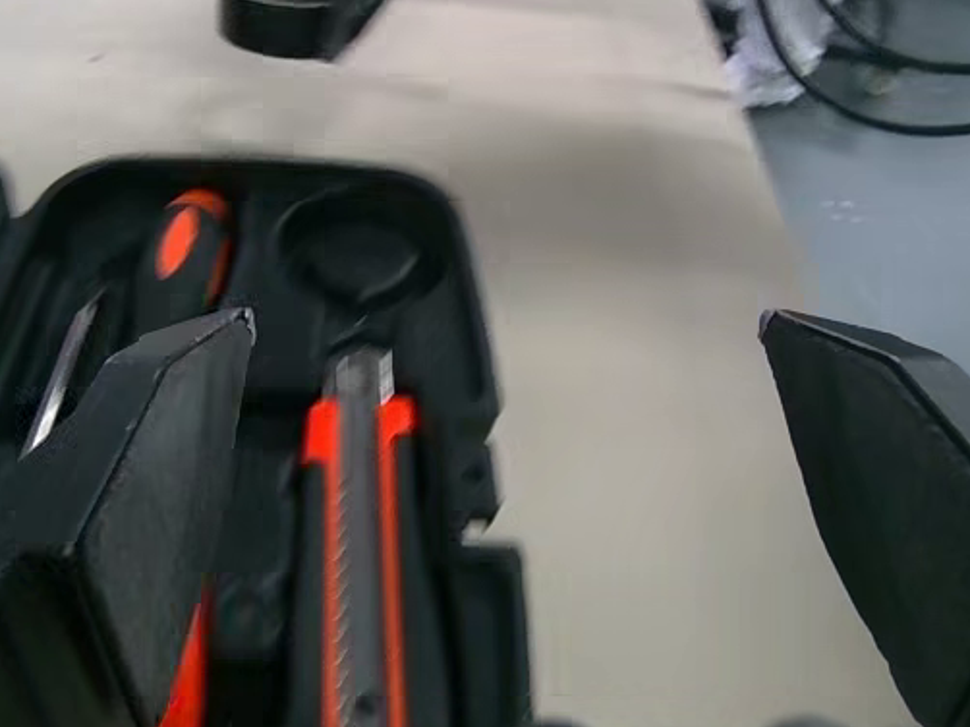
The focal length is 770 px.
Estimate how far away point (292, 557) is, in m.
0.18
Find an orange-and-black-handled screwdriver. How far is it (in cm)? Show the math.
Position in the image: (180, 283)
Endpoints: (144, 255), (226, 279)
Size in the image = sqrt((226 - 144)^2 + (279 - 255)^2) = 85 px
Physical size: about 2.5 cm
Depth = focal length * physical size / size in the image = 770 * 2.5 / 85 = 22.6 cm
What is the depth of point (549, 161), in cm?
30.8
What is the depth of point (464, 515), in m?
0.19
